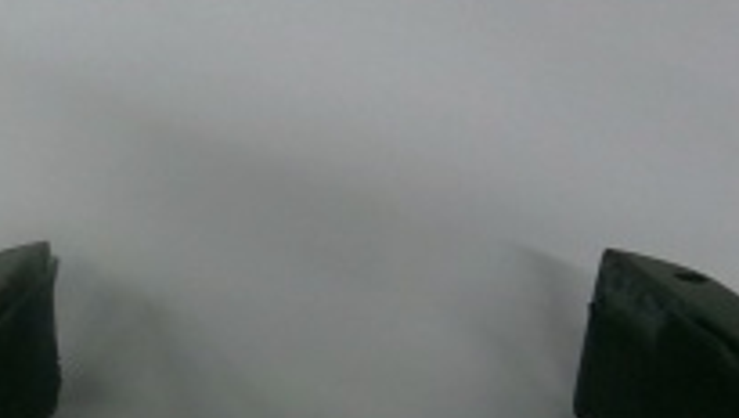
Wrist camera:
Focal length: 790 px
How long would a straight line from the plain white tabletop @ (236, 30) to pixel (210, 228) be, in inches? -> 1.7 in.
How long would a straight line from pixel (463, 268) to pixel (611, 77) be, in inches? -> 2.1 in.
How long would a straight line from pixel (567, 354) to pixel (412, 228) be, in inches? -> 1.3 in.
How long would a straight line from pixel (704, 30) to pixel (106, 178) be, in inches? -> 4.8 in.
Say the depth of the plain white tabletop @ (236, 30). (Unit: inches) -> 6.1 in.
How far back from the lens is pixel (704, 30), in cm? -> 17.3 cm.
